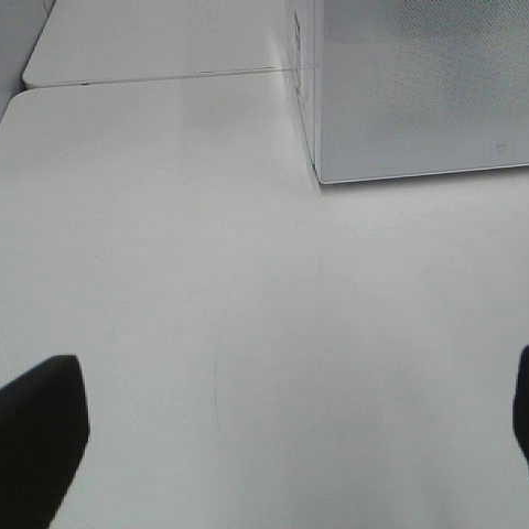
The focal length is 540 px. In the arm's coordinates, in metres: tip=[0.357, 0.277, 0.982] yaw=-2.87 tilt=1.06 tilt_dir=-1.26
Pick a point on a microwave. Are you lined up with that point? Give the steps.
Microwave: at (411, 87)
Spot straight below the gripper: below the picture
Error right in the picture ≈ 0.094 m
Error up in the picture ≈ 0.350 m
Picture right, in the arm's axes = (cos(yaw), sin(yaw)) = (cos(-2.87), sin(-2.87)) = (-0.963, -0.268)
Picture up, in the arm's axes = (-sin(yaw), cos(yaw)) = (0.268, -0.963)
Move = error right × picture right + error up × picture up = 0.094 × (-0.963, -0.268) + 0.350 × (0.268, -0.963) = (0.003, -0.362) m
Goal = tip + move = (0.357, 0.277) + (0.003, -0.362) = (0.360, -0.085) m
Distance to move = √(0.003² + (-0.362)²) = 0.362 m
Lined up (within 0.02 m)? 0.362 ≥ 0.02, so no
